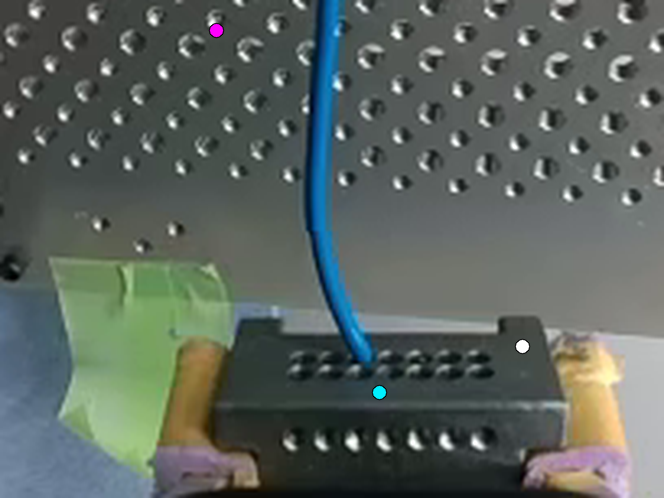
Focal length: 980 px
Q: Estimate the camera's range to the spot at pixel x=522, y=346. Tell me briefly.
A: Somewhere near 11.8 cm.
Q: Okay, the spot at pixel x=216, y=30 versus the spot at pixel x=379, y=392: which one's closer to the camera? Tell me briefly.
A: The spot at pixel x=379, y=392, I think.
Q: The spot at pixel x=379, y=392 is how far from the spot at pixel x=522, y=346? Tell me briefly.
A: Close to 2.0 cm.
